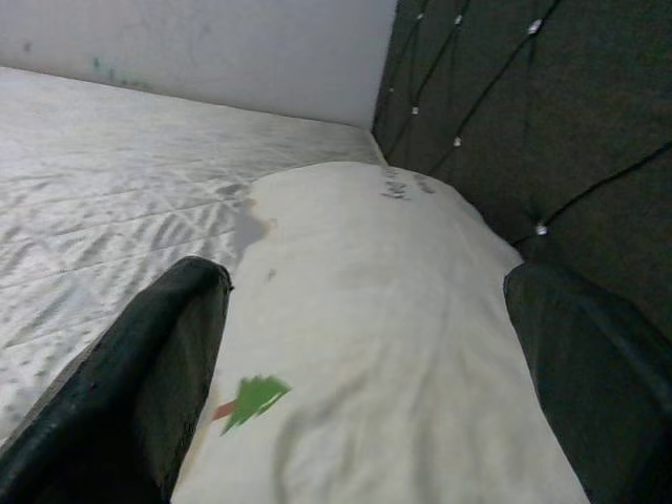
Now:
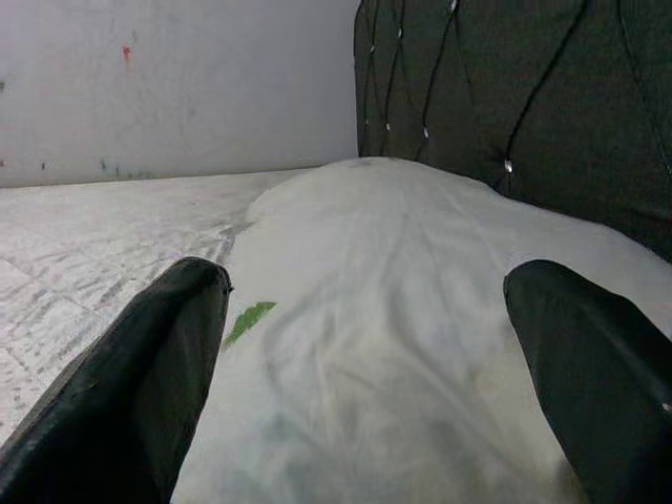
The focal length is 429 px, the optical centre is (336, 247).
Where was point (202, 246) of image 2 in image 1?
[196, 204]
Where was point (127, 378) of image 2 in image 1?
on the gripper
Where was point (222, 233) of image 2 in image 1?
[219, 192]
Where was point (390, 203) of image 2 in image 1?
[427, 285]
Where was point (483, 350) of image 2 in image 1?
out of view
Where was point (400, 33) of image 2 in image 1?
[459, 19]
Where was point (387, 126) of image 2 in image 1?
[415, 110]
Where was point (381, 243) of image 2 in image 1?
[415, 351]
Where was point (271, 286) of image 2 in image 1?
[286, 361]
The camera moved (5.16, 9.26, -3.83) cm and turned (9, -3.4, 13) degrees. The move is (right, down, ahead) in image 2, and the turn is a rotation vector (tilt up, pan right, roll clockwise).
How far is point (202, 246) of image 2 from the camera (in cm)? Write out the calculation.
Same point in image 1: (196, 204)
Lens distortion: small
Without the rotation = (196, 204) rotated by (-9, 3.4, -13) degrees = (225, 300)
Shift in y = 300 − 246 = 54 px
Pixels from centre = 300 − 247 = 53 px
Depth = (focal length × move down − pixels from centre × move ahead) / shift = (429 × 9.26 − 53 × (-3.83)) / 54 = (3972.54 − (-202.99)) / 54 = 4175.53 / 54 = 77.3 cm
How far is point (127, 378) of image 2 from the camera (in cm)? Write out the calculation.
Same point in image 1: it moves with the camera, so can't triangulate
Depth by eye ≈ 5.8 cm
